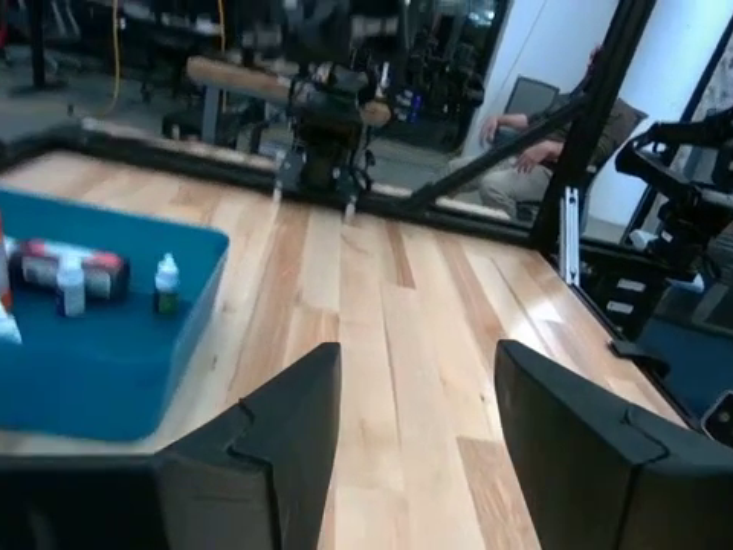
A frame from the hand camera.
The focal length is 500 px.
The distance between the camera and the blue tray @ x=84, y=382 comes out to 25.6 cm.
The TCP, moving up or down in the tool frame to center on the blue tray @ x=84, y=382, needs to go 8.3 cm down.
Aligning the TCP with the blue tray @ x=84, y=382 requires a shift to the left.
